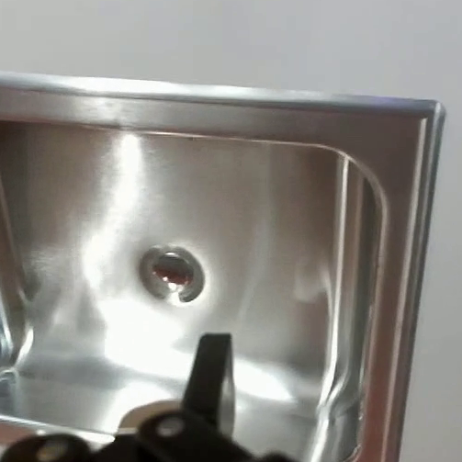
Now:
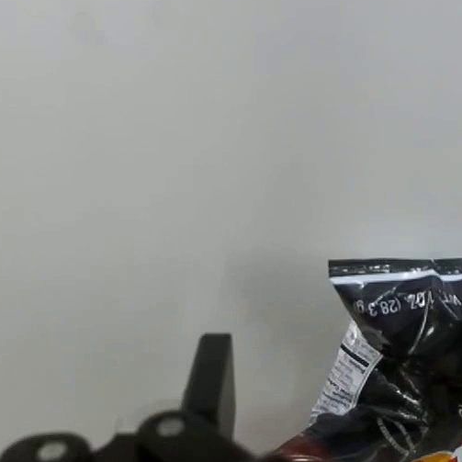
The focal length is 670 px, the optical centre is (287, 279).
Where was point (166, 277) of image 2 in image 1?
out of view
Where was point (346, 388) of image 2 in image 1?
out of view
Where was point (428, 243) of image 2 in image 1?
out of view
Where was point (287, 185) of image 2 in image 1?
out of view
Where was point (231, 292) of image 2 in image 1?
out of view
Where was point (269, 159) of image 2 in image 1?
out of view
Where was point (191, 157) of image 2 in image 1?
out of view
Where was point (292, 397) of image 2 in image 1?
out of view
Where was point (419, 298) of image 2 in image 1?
out of view
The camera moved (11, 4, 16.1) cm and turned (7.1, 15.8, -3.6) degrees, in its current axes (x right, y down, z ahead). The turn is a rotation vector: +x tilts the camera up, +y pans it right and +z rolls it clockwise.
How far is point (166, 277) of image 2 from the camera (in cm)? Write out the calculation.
In image 1: out of view, so can't triangulate
Depth by eye ≈ 30.8 cm
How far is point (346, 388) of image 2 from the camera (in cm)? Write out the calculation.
In image 1: out of view, so can't triangulate
Depth by eye ≈ 31.0 cm
